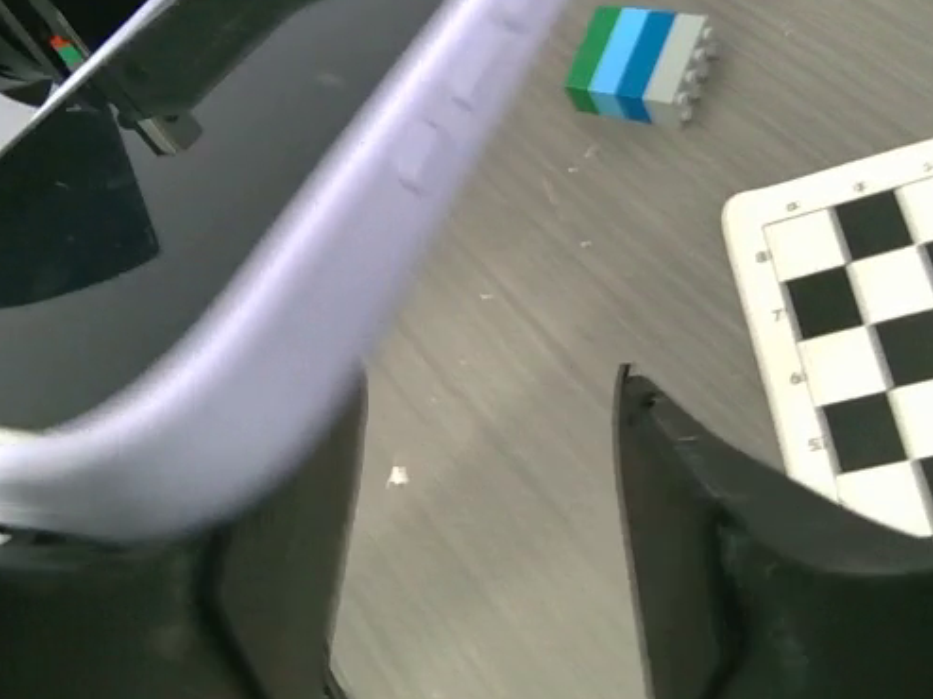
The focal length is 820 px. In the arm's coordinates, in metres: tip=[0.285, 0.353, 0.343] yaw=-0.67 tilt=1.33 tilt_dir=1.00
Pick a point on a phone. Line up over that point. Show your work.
Phone: at (121, 461)
Where the gripper would land: (731, 568)
Offset right in the picture ~ 0.008 m (measured in the arm's xy plane; from this camera angle, the point appears left of the landing spot)
Offset up in the picture ~ -0.033 m (measured in the arm's xy plane; from this camera angle, the point appears above the landing spot)
Picture right, in the arm's axes = (cos(yaw), sin(yaw)) = (cos(-0.67), sin(-0.67)) = (0.784, -0.621)
Picture up, in the arm's axes = (-sin(yaw), cos(yaw)) = (0.621, 0.784)
Move = offset right * picture right + offset up * picture up = 0.008 * (0.784, -0.621) + (-0.033) * (0.621, 0.784) = (-0.014, -0.031) m
Target = tip + move = (0.285, 0.353) + (-0.014, -0.031) = (0.271, 0.322) m
Length of the move = sqrt((-0.014)**2 + (-0.031)**2) = 0.034 m
Lined up before the move (within 0.02 m)? 0.034 >= 0.02, so no
